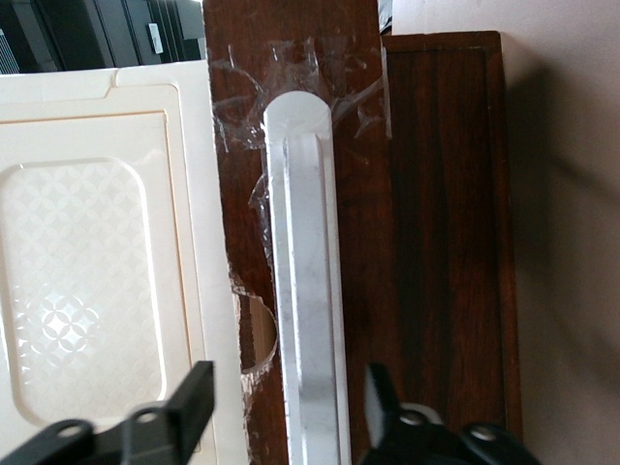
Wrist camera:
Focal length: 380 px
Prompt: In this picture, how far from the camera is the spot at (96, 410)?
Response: 0.301 m

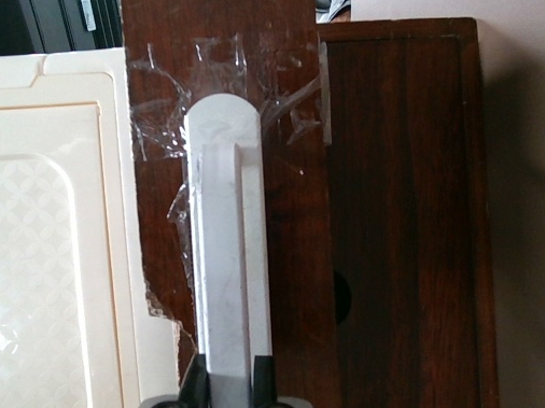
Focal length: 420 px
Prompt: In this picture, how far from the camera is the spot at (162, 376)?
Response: 0.279 m

